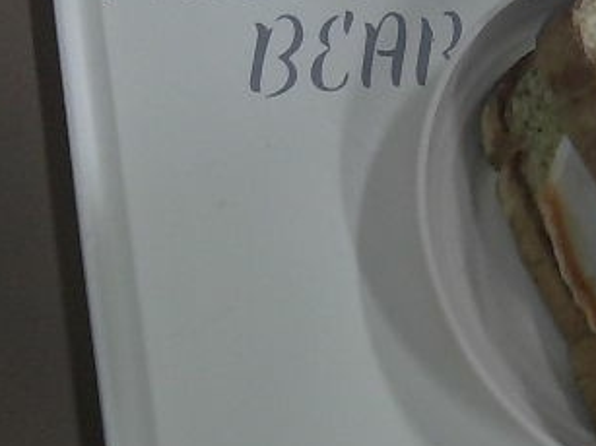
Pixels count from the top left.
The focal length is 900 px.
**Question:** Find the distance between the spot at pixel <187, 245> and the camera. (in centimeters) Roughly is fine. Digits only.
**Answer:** 29

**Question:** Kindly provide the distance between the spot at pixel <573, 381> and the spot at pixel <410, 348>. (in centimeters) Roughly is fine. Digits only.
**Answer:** 6

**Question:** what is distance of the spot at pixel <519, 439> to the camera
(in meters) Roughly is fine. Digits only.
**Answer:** 0.30

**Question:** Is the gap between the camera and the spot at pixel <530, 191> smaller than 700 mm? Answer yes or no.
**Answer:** yes

